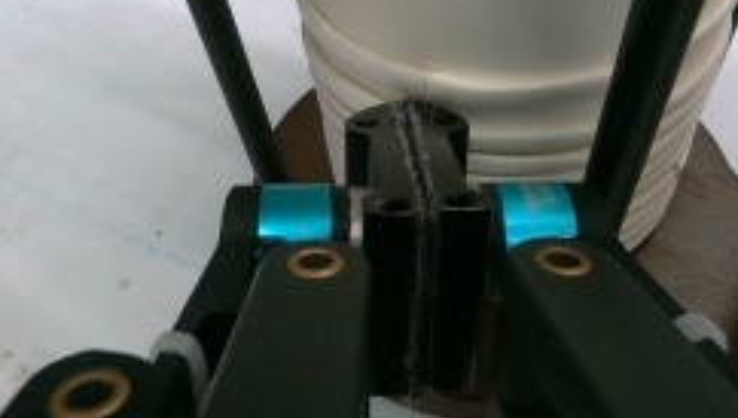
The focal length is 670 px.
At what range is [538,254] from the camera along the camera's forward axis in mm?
67

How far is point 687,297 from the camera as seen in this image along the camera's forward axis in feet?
0.458

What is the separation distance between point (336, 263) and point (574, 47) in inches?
1.90

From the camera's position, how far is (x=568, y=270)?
0.216 ft

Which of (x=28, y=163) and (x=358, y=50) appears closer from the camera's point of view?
(x=358, y=50)

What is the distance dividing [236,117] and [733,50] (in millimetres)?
145

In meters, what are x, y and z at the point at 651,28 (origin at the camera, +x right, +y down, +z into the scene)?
(0.028, -0.018, 0.067)

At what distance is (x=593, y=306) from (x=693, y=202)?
107 millimetres

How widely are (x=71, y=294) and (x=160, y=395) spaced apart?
11.6 cm

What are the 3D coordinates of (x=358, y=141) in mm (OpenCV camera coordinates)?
(-2, -9, 90)

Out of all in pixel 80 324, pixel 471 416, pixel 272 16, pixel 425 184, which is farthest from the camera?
pixel 272 16

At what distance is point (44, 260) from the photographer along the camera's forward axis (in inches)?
6.42

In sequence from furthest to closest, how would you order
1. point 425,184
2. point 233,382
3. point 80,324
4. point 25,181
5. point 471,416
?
point 25,181 > point 80,324 > point 471,416 > point 425,184 > point 233,382

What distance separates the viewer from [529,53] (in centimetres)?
9.1

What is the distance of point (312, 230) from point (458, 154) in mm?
26

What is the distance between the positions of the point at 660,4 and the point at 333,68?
4.9 cm

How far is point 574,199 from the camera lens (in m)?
0.075

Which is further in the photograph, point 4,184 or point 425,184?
point 4,184

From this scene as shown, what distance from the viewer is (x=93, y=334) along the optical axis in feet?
0.487

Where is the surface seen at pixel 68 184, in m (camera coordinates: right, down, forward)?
(-0.082, -0.007, 0.179)

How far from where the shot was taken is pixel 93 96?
0.201 metres

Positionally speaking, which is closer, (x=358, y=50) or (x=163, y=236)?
(x=358, y=50)

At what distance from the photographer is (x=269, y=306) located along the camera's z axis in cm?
6.0
